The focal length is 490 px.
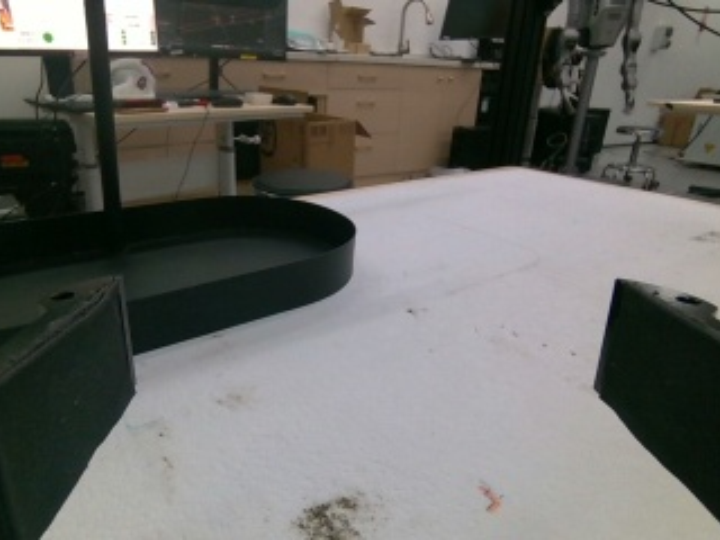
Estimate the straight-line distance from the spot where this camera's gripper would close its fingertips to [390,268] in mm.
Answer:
246

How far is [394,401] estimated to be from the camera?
219 mm

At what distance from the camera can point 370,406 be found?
21.4 centimetres

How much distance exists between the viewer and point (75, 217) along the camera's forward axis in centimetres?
33.3

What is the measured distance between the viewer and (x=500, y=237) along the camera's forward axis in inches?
17.55

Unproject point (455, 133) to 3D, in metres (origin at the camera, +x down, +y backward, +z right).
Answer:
(-0.918, -3.364, 0.636)

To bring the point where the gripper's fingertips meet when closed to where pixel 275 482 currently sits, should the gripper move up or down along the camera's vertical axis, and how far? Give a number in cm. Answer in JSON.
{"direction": "down", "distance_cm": 6.8}

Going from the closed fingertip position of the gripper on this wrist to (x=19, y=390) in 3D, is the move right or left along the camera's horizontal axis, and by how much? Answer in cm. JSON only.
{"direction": "left", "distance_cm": 3.9}

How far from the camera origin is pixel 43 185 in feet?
7.621

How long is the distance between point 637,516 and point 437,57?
3.586 m

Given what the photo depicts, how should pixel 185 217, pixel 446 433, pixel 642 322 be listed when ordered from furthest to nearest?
pixel 185 217
pixel 446 433
pixel 642 322

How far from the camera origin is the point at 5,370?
5.2 cm

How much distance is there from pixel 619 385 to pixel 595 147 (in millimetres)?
4119

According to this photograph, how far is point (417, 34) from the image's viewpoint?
329.1cm

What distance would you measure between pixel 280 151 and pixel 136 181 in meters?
0.820

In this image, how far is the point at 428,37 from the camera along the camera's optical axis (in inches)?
132.34

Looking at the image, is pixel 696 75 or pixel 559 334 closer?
pixel 559 334

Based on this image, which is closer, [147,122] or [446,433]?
[446,433]

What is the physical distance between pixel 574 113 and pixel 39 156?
3.379 meters

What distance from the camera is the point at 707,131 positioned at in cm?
393.6

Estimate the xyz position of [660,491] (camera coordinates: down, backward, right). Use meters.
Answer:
(0.080, -0.185, 0.107)

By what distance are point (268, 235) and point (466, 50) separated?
356.9cm

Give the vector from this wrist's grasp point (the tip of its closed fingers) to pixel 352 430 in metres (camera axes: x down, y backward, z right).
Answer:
(0.058, -0.084, -0.003)

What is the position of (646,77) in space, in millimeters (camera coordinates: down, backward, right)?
(-1602, -4272, 2373)

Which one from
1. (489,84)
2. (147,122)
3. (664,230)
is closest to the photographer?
(664,230)

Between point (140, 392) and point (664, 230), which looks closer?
point (140, 392)

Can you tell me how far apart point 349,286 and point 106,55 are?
0.216m
